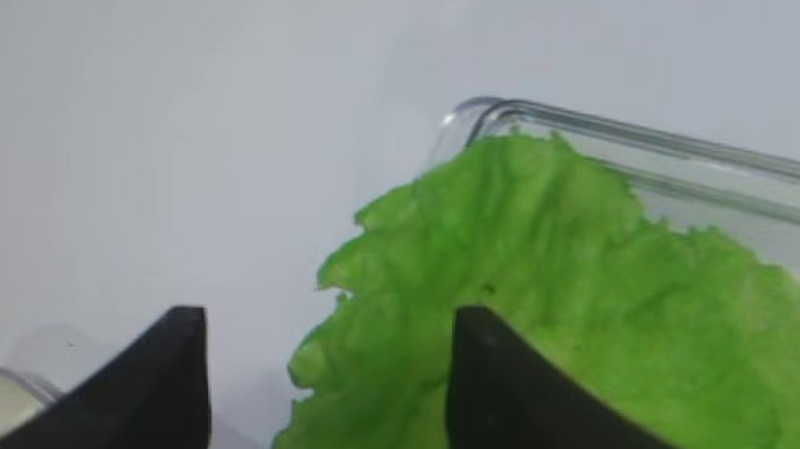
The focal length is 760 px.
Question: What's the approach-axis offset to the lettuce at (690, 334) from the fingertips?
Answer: Around 45 millimetres to go.

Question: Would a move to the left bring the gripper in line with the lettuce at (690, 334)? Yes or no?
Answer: No

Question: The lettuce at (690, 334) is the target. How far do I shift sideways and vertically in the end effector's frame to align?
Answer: Shift 82 millimetres to the right and 23 millimetres down.

